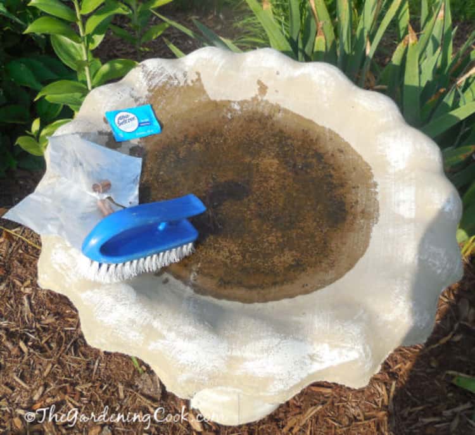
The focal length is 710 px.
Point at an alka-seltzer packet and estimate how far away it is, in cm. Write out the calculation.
Pixel: (133, 123)
Edges: (109, 123), (158, 121)
Size in pixels = √((158 - 109)² + (123 - 121)²) = 49 px
Actual size ≈ 6.1 cm
Distance = focal length · actual size / size in pixels = 710 · 6.1 / 49 = 88.4 cm
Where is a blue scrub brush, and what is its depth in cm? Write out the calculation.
Pixel: (140, 240)
Edges: (80, 268), (205, 209)
Size in pixels = √((205 - 80)² + (268 - 209)²) = 138 px
Actual size ≈ 15.0 cm
Distance = focal length · actual size / size in pixels = 710 · 15.0 / 138 = 77.2 cm
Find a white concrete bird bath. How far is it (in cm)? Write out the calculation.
Pixel: (272, 232)
Edges: (123, 352), (402, 121)
Size in pixels = √((402 - 123)² + (352 - 121)²) = 362 px
Actual size ≈ 42.5 cm
Distance = focal length · actual size / size in pixels = 710 · 42.5 / 362 = 83.4 cm
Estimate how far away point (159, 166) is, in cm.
90.0
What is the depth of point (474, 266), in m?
1.149
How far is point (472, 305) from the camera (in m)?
1.121
